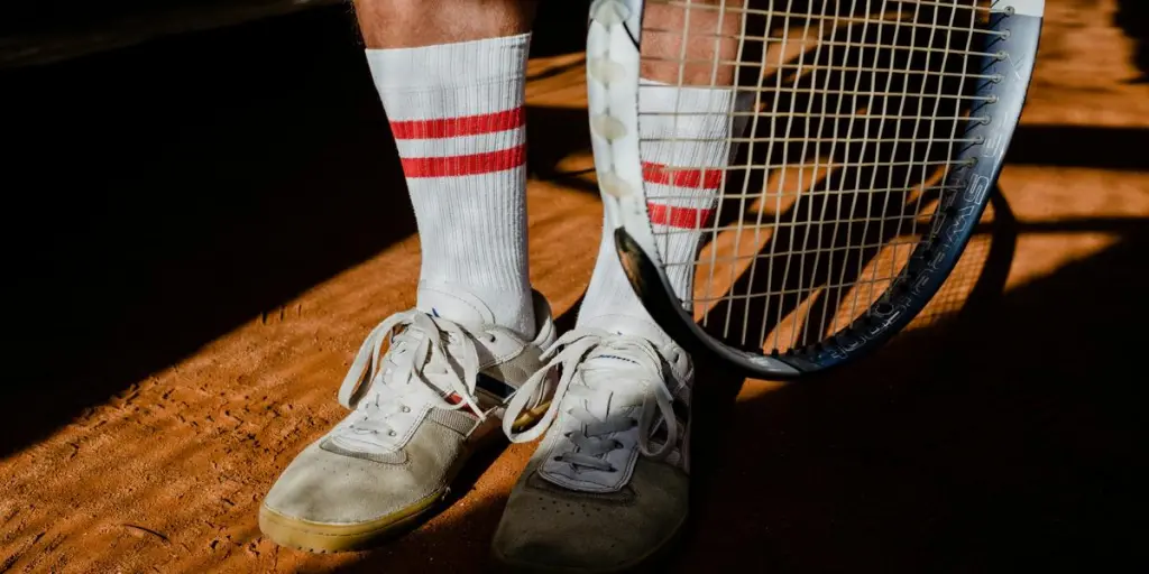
How far apart are the white tube sock at pixel column 466, row 164 and the sneaker at pixel column 407, row 424 in real space, point to point? Roughly is fine.
Answer:
19cm.
How far is point column 1000, row 90 located from point column 885, row 369? Roughly is fine.
Answer:
26cm.
So how far away from us is the white tube sock at pixel column 466, row 164 in this picture? Roughly is fine.
Answer:
82cm.
Camera-to-point column 180, row 422 range? Roughly is fine.
Answer:
94cm.
camera to the sneaker at pixel column 407, row 424 distance pls
Roughly is fine.
Answer:
82cm.
Find the real distance, not the image one, between point column 180, row 422 and point column 667, row 450. Roughly is fine.
Answer:
41cm.
What depth would a depth sensor at the camera report for point column 1000, row 90? Roughly is fine.
Answer:
83cm.
From where this photo was taken, how far away is point column 885, row 369? Roughly is fine.
Answer:
98cm.
